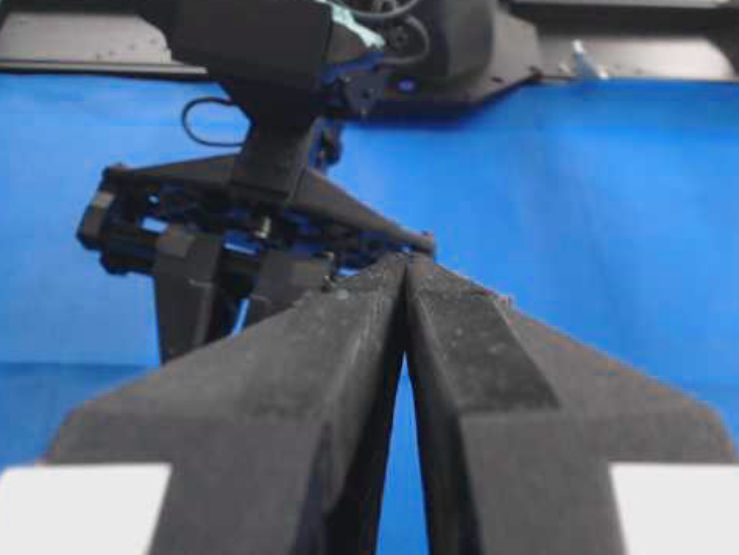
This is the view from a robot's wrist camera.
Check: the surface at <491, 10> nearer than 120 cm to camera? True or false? true
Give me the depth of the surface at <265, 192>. 36.1 cm
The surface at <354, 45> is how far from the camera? 36.2 cm
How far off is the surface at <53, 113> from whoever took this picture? 72.5 cm
